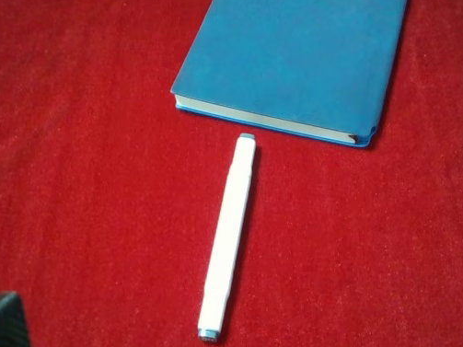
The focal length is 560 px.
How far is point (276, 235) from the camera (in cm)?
38.3
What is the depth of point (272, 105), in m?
0.42
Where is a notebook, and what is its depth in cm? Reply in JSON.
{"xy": [291, 54], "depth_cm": 44.5}
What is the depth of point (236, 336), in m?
0.35
